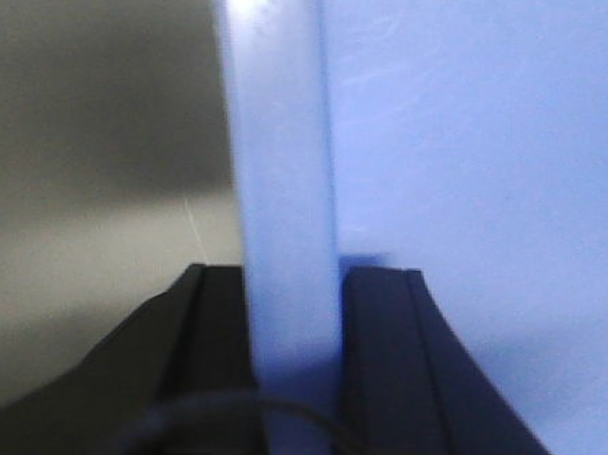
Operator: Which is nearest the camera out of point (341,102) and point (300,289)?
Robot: point (300,289)
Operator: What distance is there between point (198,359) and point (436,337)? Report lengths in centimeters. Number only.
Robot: 3.2
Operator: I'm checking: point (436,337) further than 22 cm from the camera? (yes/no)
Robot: no
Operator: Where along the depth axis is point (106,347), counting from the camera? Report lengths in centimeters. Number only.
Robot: 8.7
